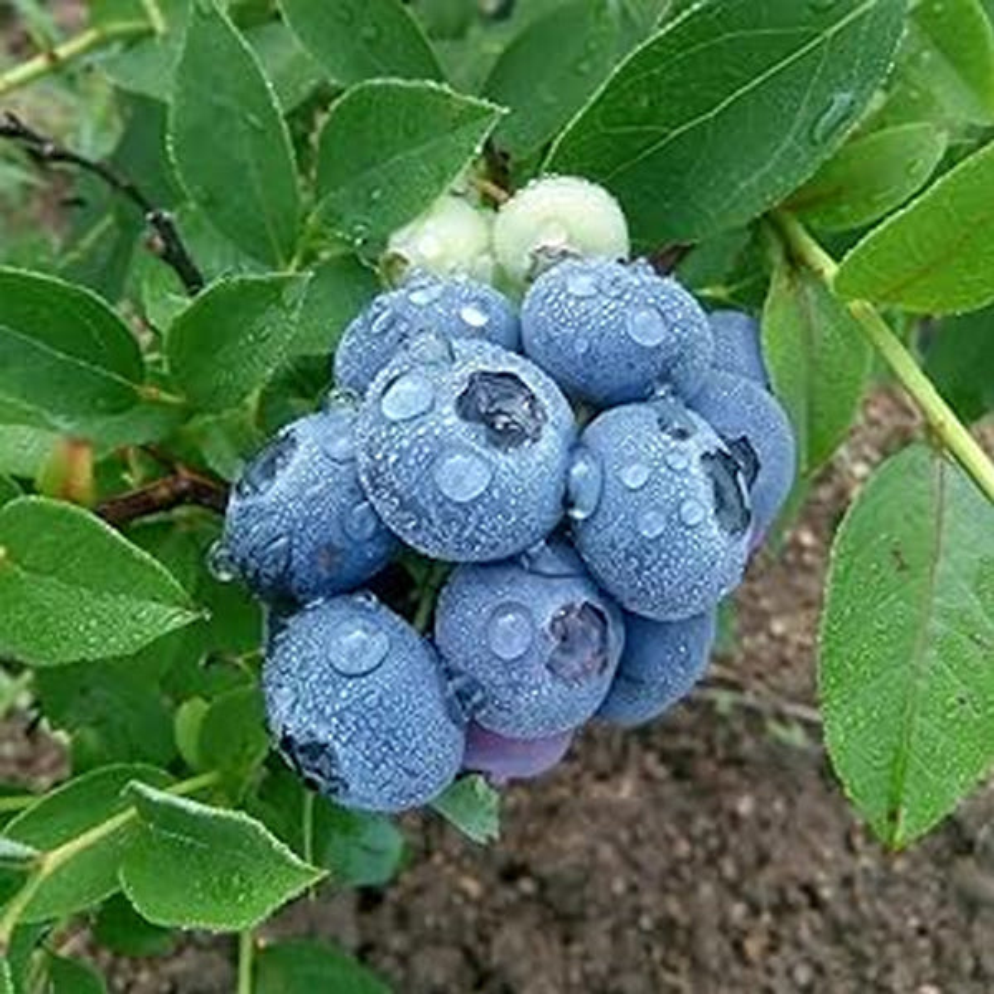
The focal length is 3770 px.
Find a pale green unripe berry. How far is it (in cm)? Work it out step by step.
Pixel: (557, 226)
Opposite edges: (494, 241), (620, 211)
Apparent size = sqrt((620 - 494)^2 + (241 - 211)^2) = 130 px
Physical size: about 1.1 cm
Distance from the camera = focal length * physical size / apparent size = 3770 * 1.1 / 130 = 31.9 cm
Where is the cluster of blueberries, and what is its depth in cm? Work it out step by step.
Pixel: (525, 517)
Opposite edges: (277, 741), (739, 313)
Apparent size = sqrt((739 - 277)^2 + (741 - 313)^2) = 630 px
Physical size: about 5.0 cm
Distance from the camera = focal length * physical size / apparent size = 3770 * 5.0 / 630 = 29.9 cm
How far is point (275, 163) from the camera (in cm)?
34.7
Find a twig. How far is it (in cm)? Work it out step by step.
Pixel: (164, 497)
Opposite edges: (96, 511), (224, 486)
Apparent size = sqrt((224 - 96)^2 + (511 - 486)^2) = 130 px
Physical size: about 1.2 cm
Distance from the camera = focal length * physical size / apparent size = 3770 * 1.2 / 130 = 34.8 cm
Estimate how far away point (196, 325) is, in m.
0.328
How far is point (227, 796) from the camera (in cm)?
37.1
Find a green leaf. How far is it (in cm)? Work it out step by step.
Pixel: (814, 361)
Opposite edges: (797, 269), (829, 458)
Apparent size = sqrt((829 - 797)^2 + (458 - 269)^2) = 192 px
Physical size: about 1.7 cm
Distance from the camera = focal length * physical size / apparent size = 3770 * 1.7 / 192 = 33.4 cm
